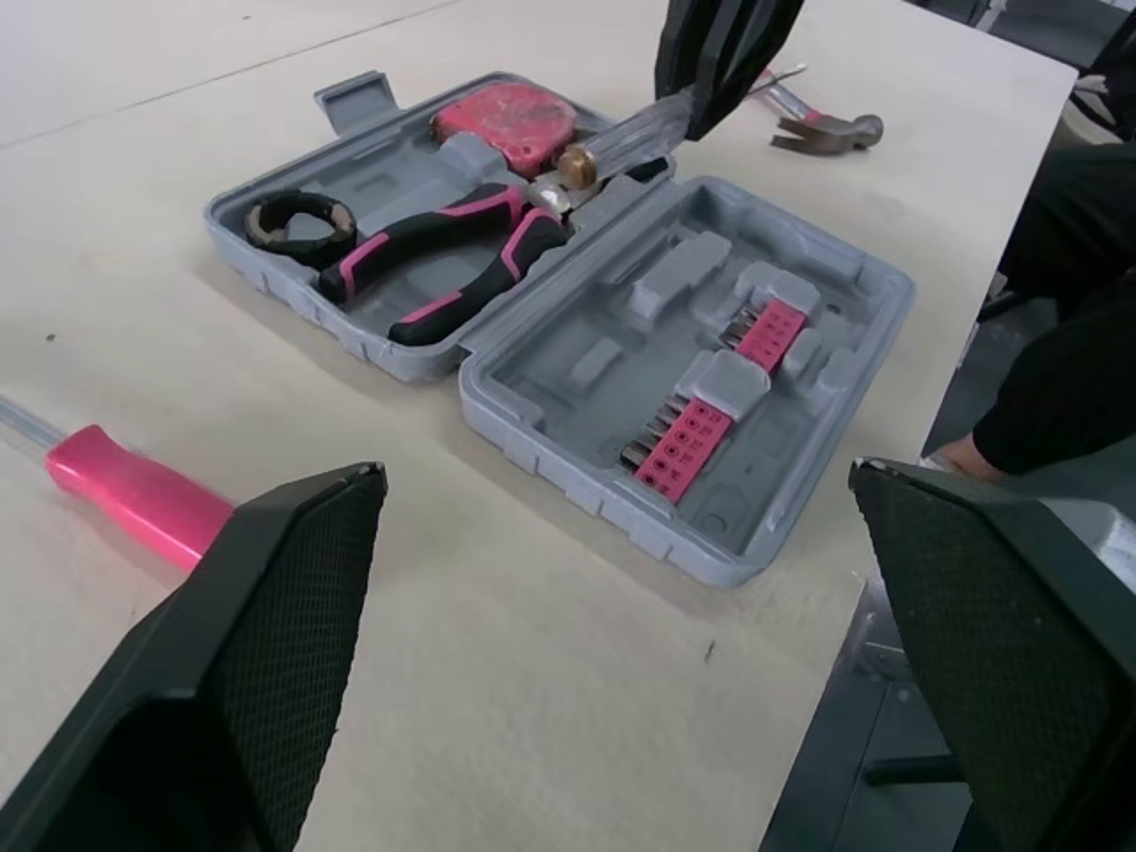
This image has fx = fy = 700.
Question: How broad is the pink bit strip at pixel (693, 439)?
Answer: roughly 1.6 cm

